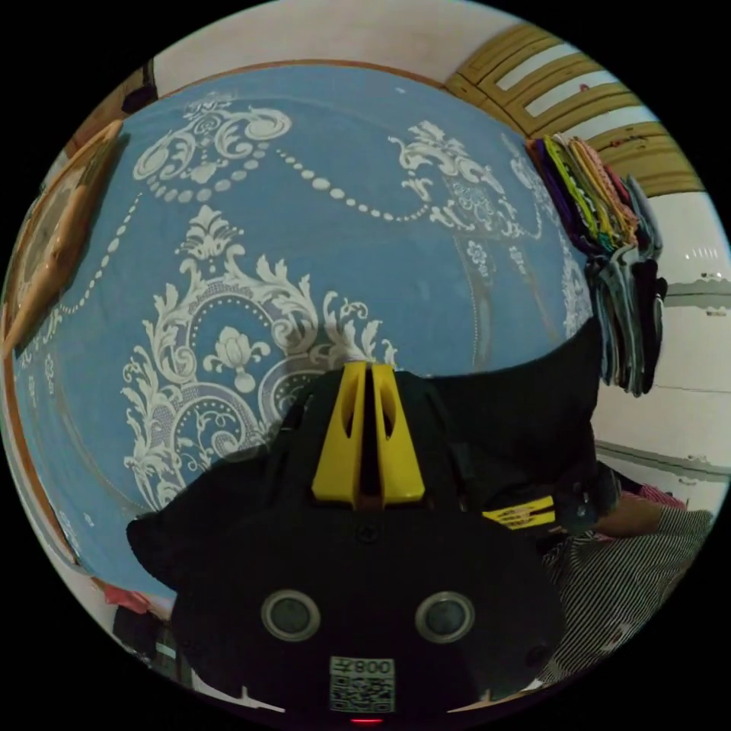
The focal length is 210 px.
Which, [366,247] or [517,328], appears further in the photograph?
[517,328]

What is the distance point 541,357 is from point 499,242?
0.268 m

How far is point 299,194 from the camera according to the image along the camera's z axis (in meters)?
0.221

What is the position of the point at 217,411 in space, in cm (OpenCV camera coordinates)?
(-17.5, 4.4, 20.8)

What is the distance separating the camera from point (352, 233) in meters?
0.250

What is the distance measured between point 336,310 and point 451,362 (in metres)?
0.187

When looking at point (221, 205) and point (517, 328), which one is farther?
point (517, 328)

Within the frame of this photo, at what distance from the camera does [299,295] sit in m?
0.235

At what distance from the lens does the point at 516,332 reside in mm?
363

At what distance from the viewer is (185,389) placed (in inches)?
7.60

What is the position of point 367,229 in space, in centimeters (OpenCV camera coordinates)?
(-0.2, -19.8, 25.6)

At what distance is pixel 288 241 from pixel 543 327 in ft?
1.794

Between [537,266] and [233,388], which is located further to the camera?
[537,266]

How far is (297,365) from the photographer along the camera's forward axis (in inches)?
9.42

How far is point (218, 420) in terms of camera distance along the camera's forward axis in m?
0.208

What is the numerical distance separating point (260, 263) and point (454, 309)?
281 mm

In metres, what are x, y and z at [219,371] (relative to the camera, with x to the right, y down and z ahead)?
(-0.170, -0.002, 0.208)

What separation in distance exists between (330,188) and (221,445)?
0.370 m

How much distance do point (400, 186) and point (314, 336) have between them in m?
0.288

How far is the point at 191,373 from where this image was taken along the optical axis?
0.195 metres

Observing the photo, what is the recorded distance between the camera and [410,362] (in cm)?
28.8
